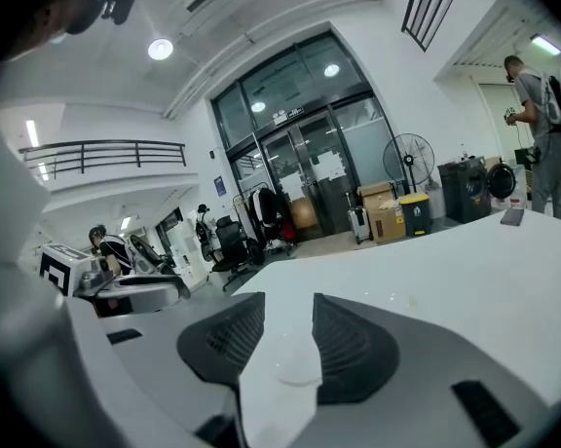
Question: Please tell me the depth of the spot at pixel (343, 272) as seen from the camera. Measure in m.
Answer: 0.43 metres.

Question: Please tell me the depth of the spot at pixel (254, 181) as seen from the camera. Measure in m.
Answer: 3.36 metres.

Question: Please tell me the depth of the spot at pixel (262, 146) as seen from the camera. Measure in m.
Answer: 3.06 metres.

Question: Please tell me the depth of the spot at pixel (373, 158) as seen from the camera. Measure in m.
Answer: 2.28 metres.

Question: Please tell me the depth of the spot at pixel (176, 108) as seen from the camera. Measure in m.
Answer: 3.12 metres.

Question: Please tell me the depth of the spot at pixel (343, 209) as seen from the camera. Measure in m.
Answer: 2.76 metres.

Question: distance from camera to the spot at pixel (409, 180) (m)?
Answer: 1.99 metres.

